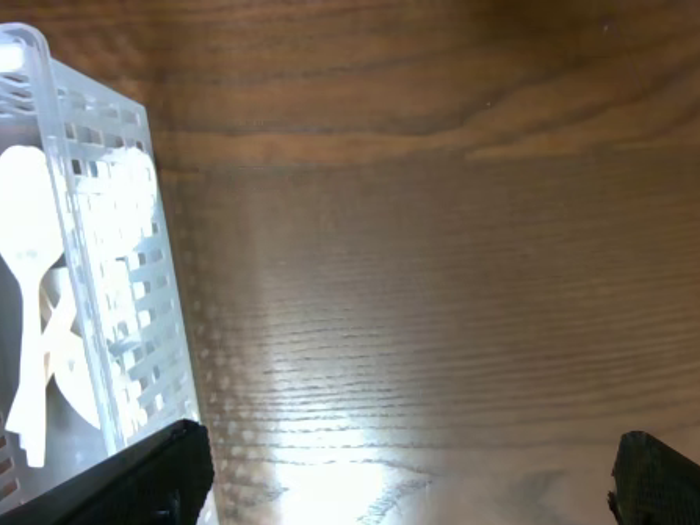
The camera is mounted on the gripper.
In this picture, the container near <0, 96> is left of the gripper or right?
Left
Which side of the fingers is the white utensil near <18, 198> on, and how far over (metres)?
Left: 0.194 m
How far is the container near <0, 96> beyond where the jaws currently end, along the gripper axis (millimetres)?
Approx. 158 mm
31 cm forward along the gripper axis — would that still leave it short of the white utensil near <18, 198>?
No
